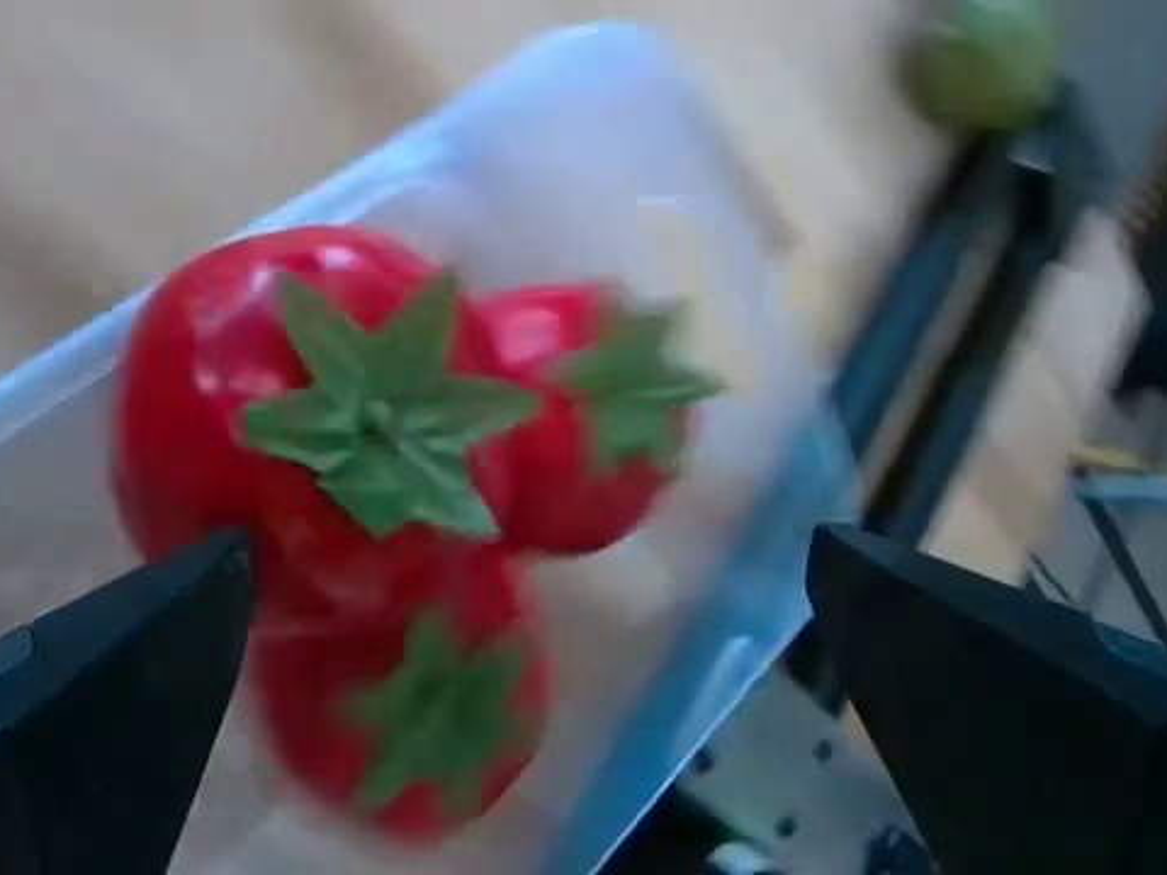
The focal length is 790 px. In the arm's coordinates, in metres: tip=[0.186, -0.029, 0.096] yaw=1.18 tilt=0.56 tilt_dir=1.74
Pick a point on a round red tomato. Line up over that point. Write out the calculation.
Round red tomato: at (312, 351)
Where the gripper would land: (459, 537)
Offset right in the picture: about -0.023 m
Offset up in the picture: about 0.032 m
Picture right, in the arm's axes = (cos(yaw), sin(yaw)) = (cos(1.18), sin(1.18)) = (0.381, 0.925)
Picture up, in the arm's axes = (-sin(yaw), cos(yaw)) = (-0.925, 0.381)
Move = offset right * picture right + offset up * picture up = -0.023 * (0.381, 0.925) + 0.032 * (-0.925, 0.381) = (-0.038, -0.009) m
New position = tip + move = (0.186, -0.029) + (-0.038, -0.009) = (0.148, -0.038) m
Distance to move = sqrt((-0.038)^2 + (-0.009)^2) = 0.039 m
Lined up before the move (within 0.02 m)? 0.039 >= 0.02, so no
